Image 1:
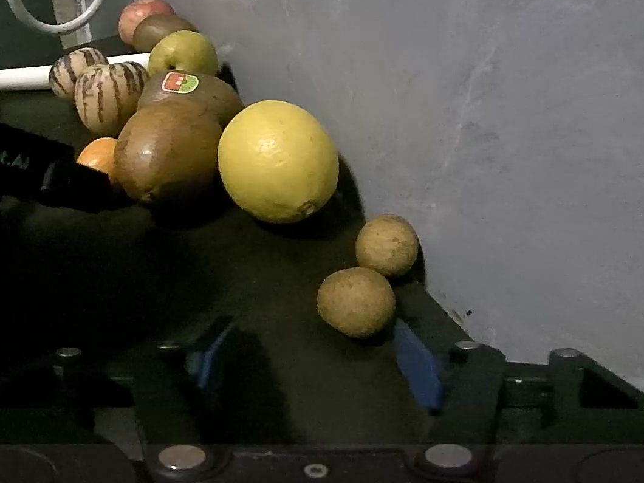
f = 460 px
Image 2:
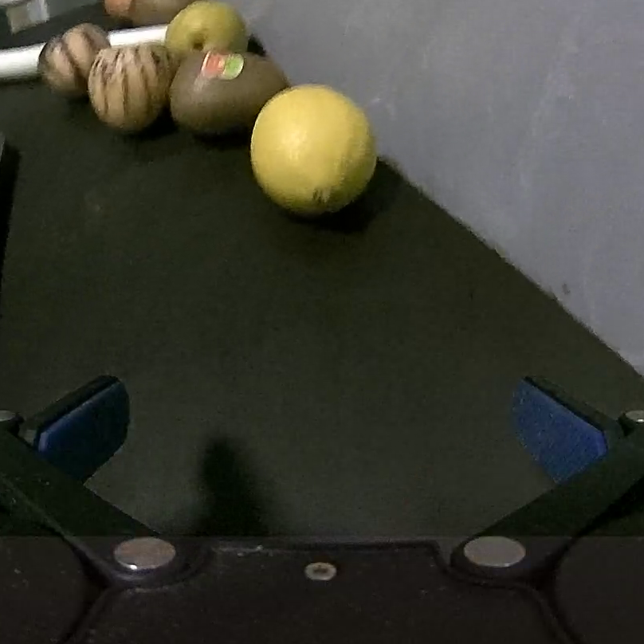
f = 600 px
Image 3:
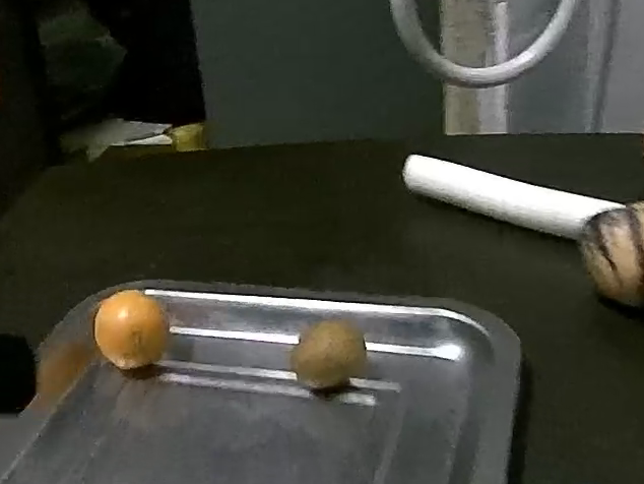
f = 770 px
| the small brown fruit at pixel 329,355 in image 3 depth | 29.4cm |
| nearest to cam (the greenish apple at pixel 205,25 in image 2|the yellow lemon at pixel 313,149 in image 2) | The yellow lemon |
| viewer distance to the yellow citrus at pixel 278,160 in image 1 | 19.0cm |
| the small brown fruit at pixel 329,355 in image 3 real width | 2.9cm |
